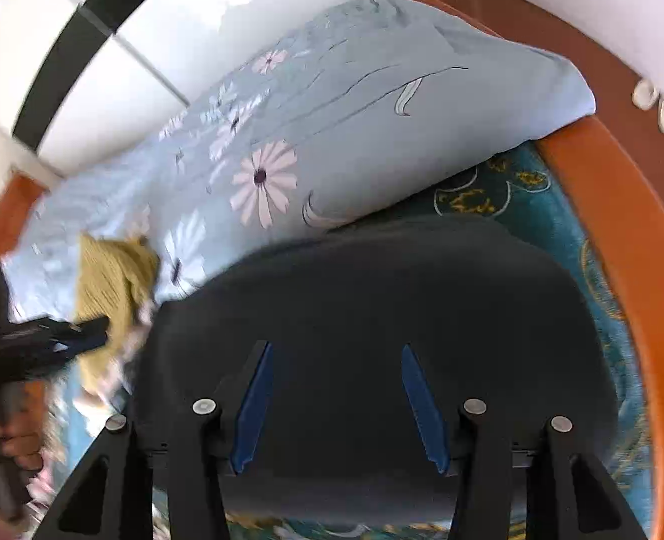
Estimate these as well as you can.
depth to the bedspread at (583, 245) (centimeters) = 24.0
